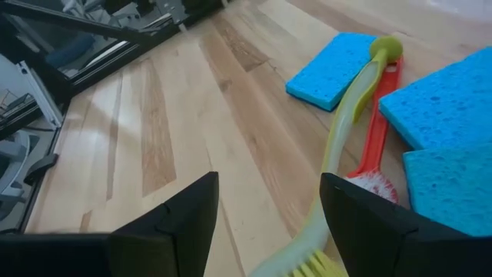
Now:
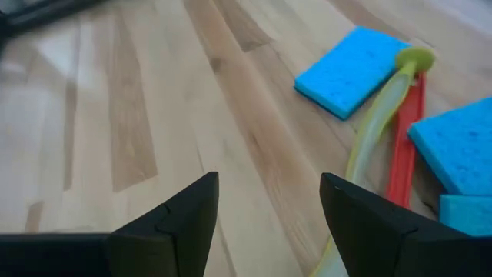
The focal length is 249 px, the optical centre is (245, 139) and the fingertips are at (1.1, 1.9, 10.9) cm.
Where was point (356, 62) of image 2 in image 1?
[337, 61]
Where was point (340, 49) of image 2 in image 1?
[324, 54]
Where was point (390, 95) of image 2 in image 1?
[362, 80]
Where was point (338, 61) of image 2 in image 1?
[322, 63]
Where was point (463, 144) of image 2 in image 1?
[426, 108]
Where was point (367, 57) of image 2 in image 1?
[347, 55]
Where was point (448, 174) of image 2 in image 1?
[412, 134]
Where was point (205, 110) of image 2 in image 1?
[214, 122]
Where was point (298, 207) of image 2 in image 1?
[291, 189]
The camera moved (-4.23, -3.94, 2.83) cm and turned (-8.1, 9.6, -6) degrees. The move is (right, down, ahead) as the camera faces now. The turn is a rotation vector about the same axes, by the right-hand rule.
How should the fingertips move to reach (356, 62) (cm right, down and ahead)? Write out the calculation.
In image 1: (337, 61)
Lens distortion: small
Without the rotation = (337, 61) rotated by (8.1, -9.6, 6) degrees = (305, 34)
Parallax in x = 305 - 356 = -51 px
Pixels from centre = 305 - 245 = 60 px
Depth = (focal length * move right - pixels from centre * move ahead) / parallax = (249 * (-4.23) - 60 * 2.83) / (-51) = (-1053.27 - 169.8) / (-51) = -1223.07 / (-51) = 24.0 cm
Right of the camera = (x - centre x) * depth / focal length = (356 - 245) * 24.0 / 249 = 10.7 cm
Down from the camera = (y - centre y) * depth / focal length = (62 - 139) * 24.0 / 249 = -7.4 cm
From the fingertips = (right, down, depth) - fingertips = (10.7, -7.4, 24.0) - (1.1, 1.9, 10.9) = (9.6, -9.3, 13.1) cm
Between the fingers? no
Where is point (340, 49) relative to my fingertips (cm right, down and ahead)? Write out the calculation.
In image 1: (324, 54)
Lens distortion: small
Without the rotation = (324, 54) rotated by (8.1, -9.6, 6) degrees = (293, 24)
Parallax in x = 293 - 340 = -47 px
Pixels from centre = 293 - 245 = 48 px
Depth = (focal length * move right - pixels from centre * move ahead) / parallax = (249 * (-4.23) - 48 * 2.83) / (-47) = (-1053.27 - 135.84) / (-47) = -1189.11 / (-47) = 25.3 cm
Right of the camera = (x - centre x) * depth / focal length = (340 - 245) * 25.3 / 249 = 9.7 cm
Down from the camera = (y - centre y) * depth / focal length = (49 - 139) * 25.3 / 249 = -9.1 cm
From the fingertips = (right, down, depth) - fingertips = (9.7, -9.1, 25.3) - (1.1, 1.9, 10.9) = (8.6, -11.0, 14.4) cm
Between the fingers? no
